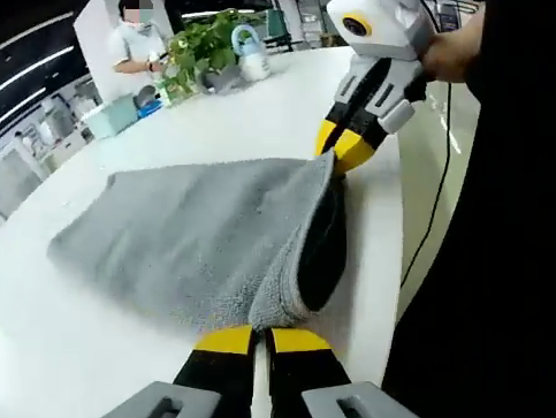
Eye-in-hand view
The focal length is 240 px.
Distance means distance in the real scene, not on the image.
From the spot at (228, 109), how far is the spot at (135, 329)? A straight line from the spot at (228, 109) to the spot at (135, 329) would be 19.4 inches long.
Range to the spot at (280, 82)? The spot at (280, 82) appears at a camera distance of 25.7 inches.
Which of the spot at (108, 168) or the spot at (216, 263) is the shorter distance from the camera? For the spot at (108, 168) versus the spot at (216, 263), closer to the camera is the spot at (216, 263).
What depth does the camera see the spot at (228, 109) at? The spot at (228, 109) sits 20.5 inches from the camera.
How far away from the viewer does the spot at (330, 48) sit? In this image, the depth of the spot at (330, 48) is roughly 53.8 inches.
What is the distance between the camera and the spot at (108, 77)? From the viewpoint of this photo, the spot at (108, 77) is 100.3 inches away.
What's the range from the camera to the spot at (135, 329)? By my estimate, the spot at (135, 329) is 5.6 inches from the camera.
